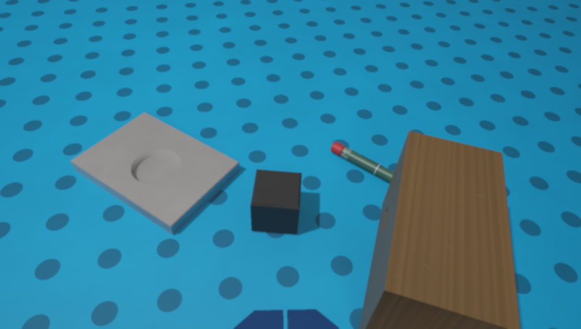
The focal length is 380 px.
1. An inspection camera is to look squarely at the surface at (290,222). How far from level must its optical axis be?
0 deg
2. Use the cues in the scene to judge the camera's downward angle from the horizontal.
46 deg
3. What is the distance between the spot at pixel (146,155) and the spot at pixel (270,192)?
9.4 cm
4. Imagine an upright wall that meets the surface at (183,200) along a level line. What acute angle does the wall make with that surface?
90 deg
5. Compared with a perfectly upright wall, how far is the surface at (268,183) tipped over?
90 deg
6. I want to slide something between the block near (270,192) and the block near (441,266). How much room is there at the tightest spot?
4.3 cm
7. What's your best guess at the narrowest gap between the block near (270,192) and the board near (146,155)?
2.1 cm
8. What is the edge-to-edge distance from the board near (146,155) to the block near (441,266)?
9.2 cm
